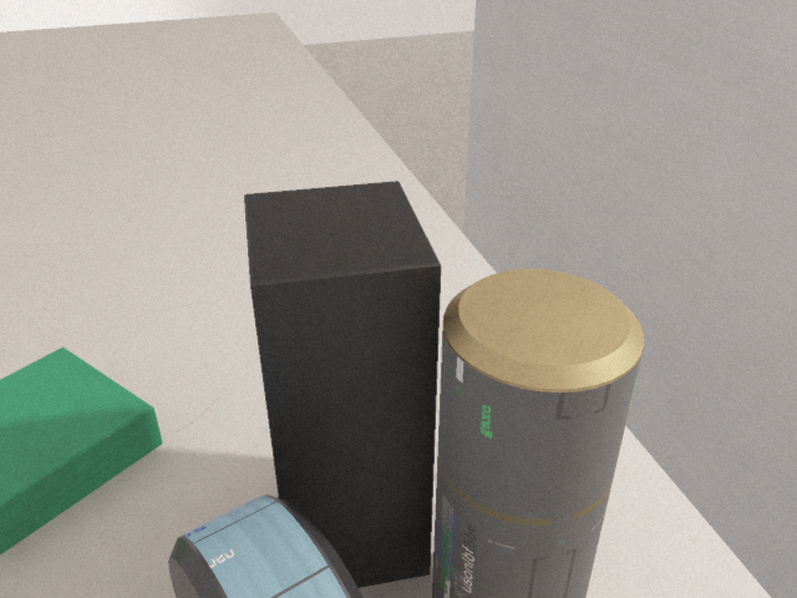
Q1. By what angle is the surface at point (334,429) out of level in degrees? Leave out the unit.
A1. 90

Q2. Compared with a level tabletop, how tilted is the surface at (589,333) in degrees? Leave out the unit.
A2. 0

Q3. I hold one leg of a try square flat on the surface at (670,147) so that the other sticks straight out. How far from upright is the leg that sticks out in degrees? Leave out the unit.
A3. 90

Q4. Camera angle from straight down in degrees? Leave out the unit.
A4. 57

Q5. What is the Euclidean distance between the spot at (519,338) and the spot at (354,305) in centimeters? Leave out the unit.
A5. 5

